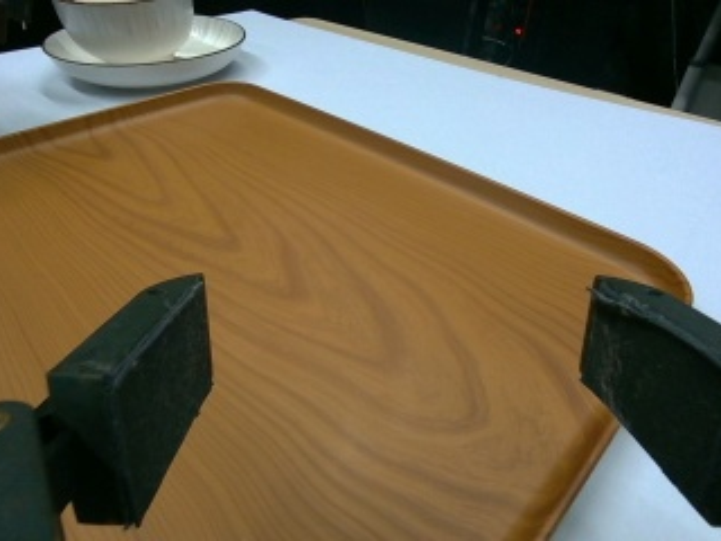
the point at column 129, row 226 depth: 25.9 cm
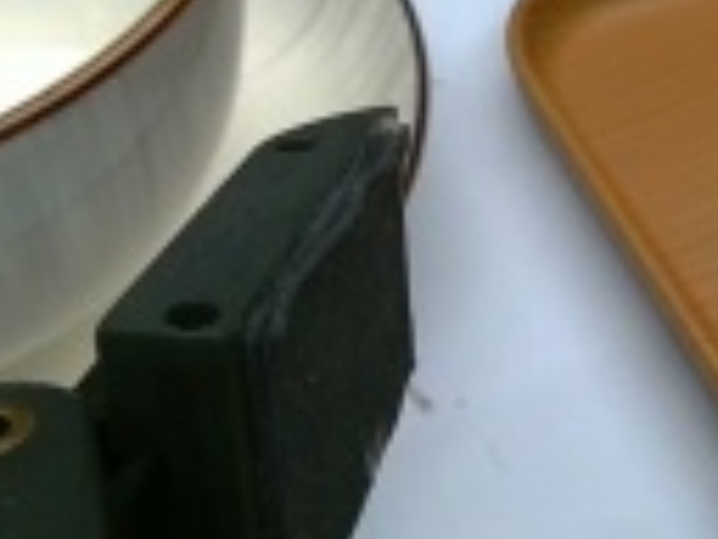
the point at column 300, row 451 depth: 7.9 cm
